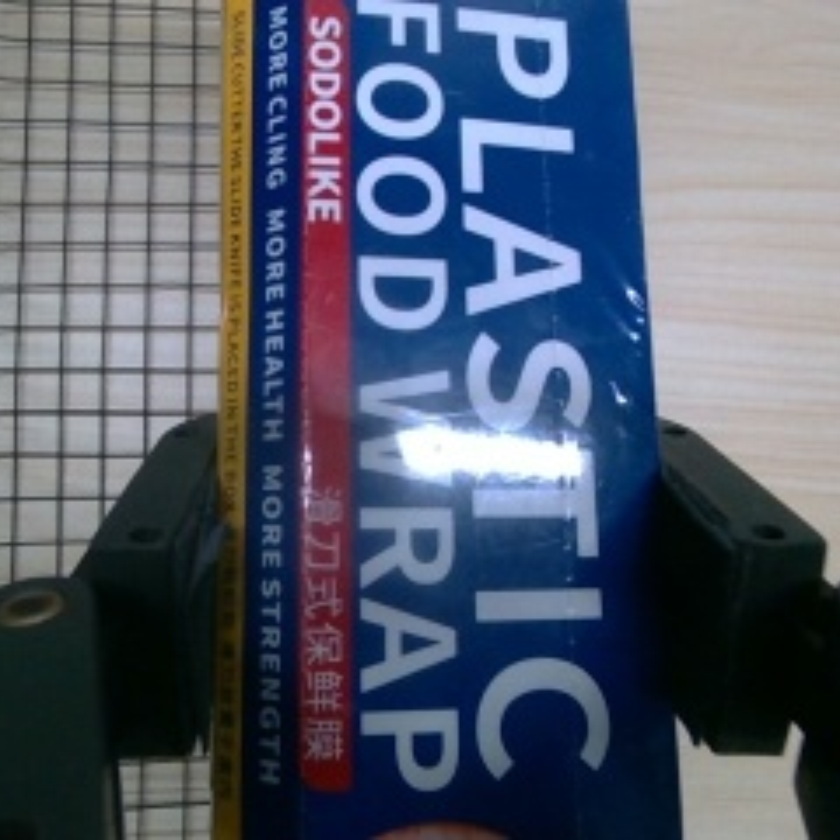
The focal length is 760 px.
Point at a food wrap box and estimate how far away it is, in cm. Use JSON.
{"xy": [439, 708], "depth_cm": 7.7}
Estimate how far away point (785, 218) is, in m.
0.262
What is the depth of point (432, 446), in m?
0.082
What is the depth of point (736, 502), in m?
0.079
